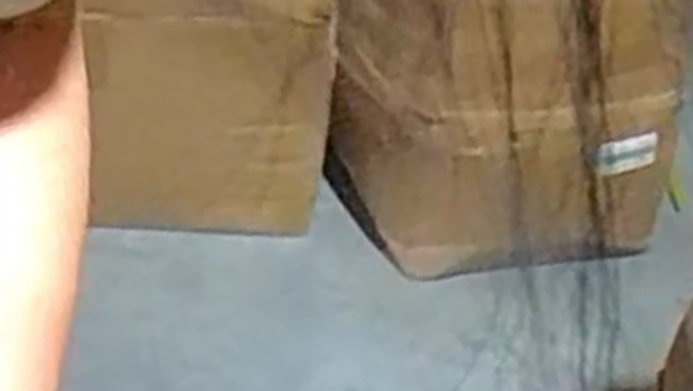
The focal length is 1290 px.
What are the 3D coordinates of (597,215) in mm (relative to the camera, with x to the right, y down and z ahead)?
(299, 24, 1519)

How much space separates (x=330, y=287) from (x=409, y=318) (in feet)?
0.318

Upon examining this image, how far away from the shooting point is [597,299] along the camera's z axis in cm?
152.4

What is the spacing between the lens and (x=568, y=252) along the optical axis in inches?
59.63

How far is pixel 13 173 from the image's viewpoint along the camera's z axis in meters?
0.337

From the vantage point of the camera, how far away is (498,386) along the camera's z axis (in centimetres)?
140.7

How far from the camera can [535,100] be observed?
1.429 metres

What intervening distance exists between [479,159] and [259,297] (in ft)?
0.943

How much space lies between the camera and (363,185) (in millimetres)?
1475

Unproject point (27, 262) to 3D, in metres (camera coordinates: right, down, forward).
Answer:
(-0.080, 0.017, 0.328)

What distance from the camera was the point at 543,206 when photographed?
1.470 meters

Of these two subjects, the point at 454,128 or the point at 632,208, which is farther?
the point at 632,208

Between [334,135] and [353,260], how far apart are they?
0.149 metres

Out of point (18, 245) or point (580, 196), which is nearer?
point (18, 245)

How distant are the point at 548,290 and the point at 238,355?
39.2 cm

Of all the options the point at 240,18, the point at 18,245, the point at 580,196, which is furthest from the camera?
the point at 580,196

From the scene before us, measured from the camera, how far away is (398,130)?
142.0cm

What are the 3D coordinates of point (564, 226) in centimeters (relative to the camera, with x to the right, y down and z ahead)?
(25.5, 3.6, 149.4)

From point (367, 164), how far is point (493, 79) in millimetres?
174

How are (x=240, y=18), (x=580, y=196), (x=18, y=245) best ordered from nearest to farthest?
(x=18, y=245) → (x=240, y=18) → (x=580, y=196)

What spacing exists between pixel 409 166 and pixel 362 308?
177mm

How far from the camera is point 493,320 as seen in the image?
58.23 inches

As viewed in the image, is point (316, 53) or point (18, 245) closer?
point (18, 245)
